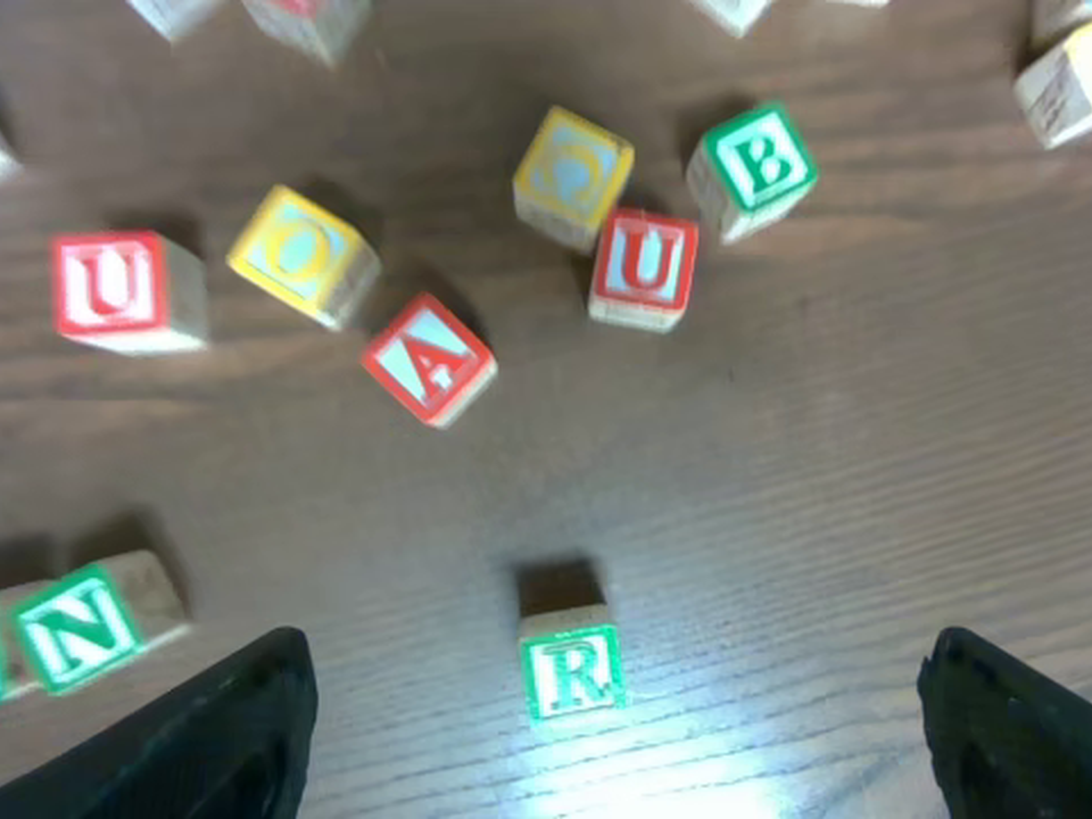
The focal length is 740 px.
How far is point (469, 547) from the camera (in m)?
0.25
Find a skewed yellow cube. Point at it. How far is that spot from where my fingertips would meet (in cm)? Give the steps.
Where the fingertips would meet: at (605, 672), depth ≈ 9.5 cm
Skewed yellow cube: at (301, 253), depth ≈ 22.4 cm
Ahead = object depth - fingertip depth = 22.4 - 9.5 = 12.9 cm
Right of the fingertips ≈ -9.4 cm
Down from the fingertips ≈ -8.1 cm
Straight-line distance = √(ahead² + right² + down²) = √(12.9² + (-9.4)² + (-8.1)²) = 17.9 cm
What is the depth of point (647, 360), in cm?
26.3
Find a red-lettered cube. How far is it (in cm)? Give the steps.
Location: (428, 356)
Edges: (391, 323), (470, 401)
Span in pixels = √((470 - 391)² + (401 - 323)²) = 111 px
Real span ≈ 3.4 cm
Distance from the camera = focal length × real span / span in pixels = 740 × 3.4 / 111 = 22.7 cm
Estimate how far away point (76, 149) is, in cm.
24.9
